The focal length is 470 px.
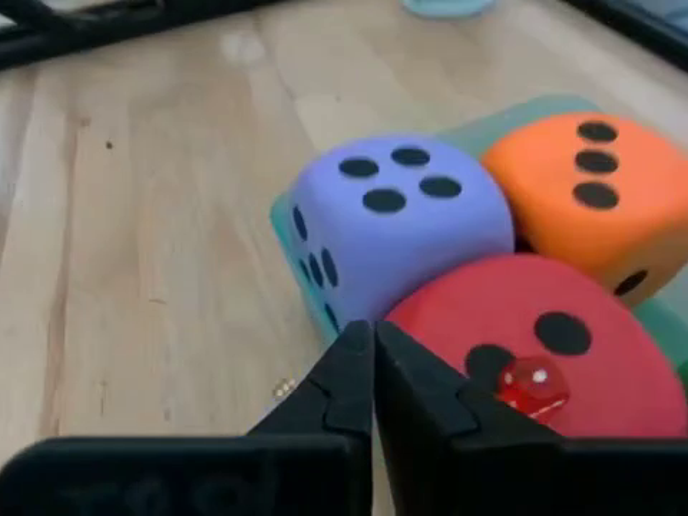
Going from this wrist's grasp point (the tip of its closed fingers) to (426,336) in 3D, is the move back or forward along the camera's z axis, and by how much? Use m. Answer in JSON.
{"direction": "forward", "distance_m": 0.043}

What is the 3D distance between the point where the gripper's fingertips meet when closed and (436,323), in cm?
5.1

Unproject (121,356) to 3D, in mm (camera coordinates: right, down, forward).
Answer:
(-124, 55, 250)

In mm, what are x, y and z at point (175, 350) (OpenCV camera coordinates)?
(-93, 51, 250)

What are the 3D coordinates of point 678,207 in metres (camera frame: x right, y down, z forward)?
(0.128, -0.019, 0.181)

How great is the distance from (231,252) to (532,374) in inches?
8.04

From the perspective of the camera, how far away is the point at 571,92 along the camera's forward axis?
0.376 metres

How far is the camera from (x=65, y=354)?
0.253 m

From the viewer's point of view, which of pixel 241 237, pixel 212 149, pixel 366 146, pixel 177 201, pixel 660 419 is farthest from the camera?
pixel 212 149

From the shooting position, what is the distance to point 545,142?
0.685 ft

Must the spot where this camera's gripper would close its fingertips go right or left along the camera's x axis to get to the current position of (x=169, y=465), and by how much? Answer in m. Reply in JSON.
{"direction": "left", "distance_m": 0.019}

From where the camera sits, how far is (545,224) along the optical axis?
0.186 meters

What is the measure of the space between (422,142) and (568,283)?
90mm

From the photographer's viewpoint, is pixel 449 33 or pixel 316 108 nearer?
pixel 316 108

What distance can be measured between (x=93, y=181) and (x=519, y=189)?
0.313 metres

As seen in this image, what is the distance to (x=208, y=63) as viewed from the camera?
0.456m

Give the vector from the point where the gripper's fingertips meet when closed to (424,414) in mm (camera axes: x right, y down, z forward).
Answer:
(6, 2, -45)

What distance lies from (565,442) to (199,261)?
27.8 centimetres

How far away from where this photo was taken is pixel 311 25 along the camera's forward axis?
491 millimetres

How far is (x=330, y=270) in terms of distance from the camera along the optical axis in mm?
186

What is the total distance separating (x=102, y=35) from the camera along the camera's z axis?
1.631 feet

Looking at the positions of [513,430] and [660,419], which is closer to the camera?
[513,430]

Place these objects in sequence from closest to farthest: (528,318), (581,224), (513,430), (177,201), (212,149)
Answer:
(513,430) → (528,318) → (581,224) → (177,201) → (212,149)

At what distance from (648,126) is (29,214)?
0.459 metres

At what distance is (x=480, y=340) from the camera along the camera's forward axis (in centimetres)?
14.9

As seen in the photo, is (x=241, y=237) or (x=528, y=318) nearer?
(x=528, y=318)

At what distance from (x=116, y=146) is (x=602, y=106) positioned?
38.9cm
